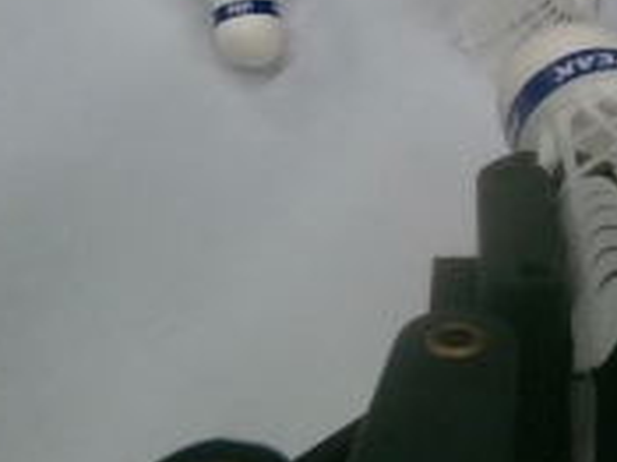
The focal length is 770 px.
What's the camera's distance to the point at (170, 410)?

Around 10.3 inches.

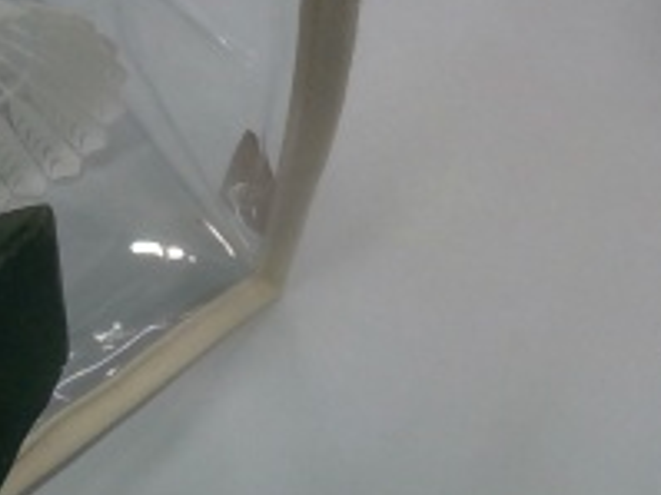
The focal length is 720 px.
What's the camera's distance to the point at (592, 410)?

Around 10.5 inches.

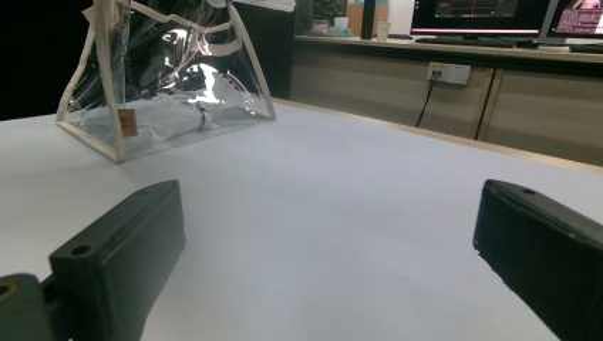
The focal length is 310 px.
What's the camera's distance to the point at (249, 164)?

Around 13.8 inches.

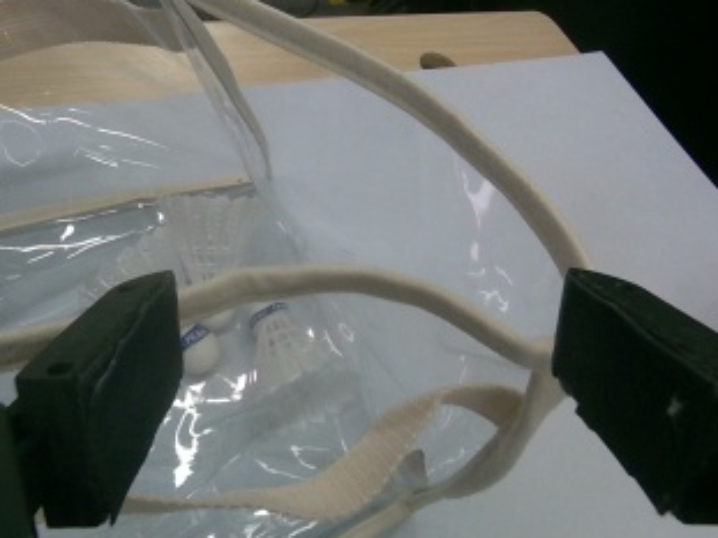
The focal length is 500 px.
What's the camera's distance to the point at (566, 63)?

Around 23.9 inches.

